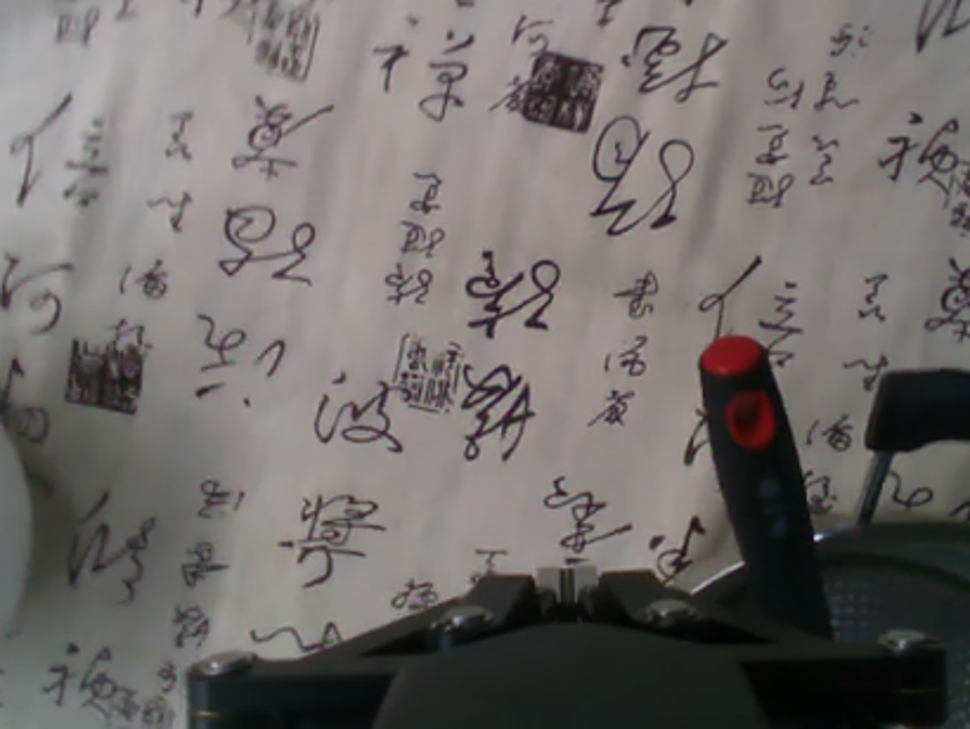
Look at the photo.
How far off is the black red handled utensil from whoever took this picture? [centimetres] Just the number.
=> 31.9
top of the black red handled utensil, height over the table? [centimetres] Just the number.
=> 15.6
